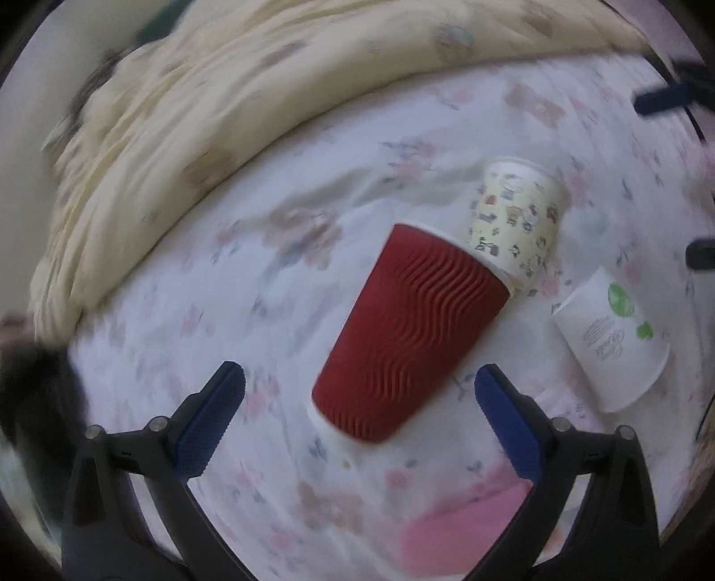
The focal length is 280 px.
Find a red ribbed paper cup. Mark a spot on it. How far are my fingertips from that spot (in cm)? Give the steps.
Where the fingertips would meet: at (358, 358), depth ≈ 13.1 cm
Red ribbed paper cup: at (428, 299), depth ≈ 12.7 cm
Forward = object depth − fingertip depth = 12.7 − 13.1 = -0.4 cm
Right of the fingertips ≈ 3.3 cm
Down from the fingertips ≈ -2.9 cm
Distance = √(forward² + right² + down²) = √((-0.4)² + 3.3² + (-2.9)²) = 4.4 cm
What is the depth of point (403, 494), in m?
0.168
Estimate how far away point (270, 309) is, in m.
0.229
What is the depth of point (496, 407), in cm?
8.8
